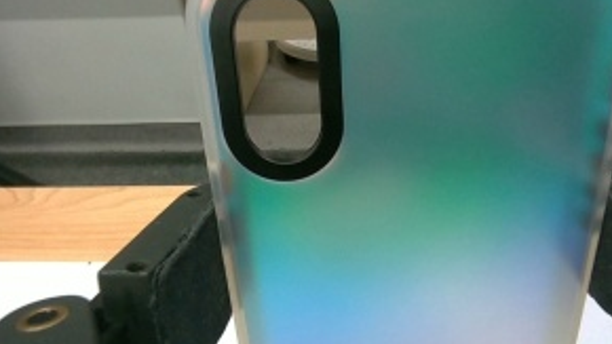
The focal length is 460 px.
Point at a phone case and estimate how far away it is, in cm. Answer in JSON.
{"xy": [425, 199], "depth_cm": 7.6}
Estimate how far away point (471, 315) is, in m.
0.085
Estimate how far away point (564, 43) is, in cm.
6.6
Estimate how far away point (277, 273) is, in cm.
8.1
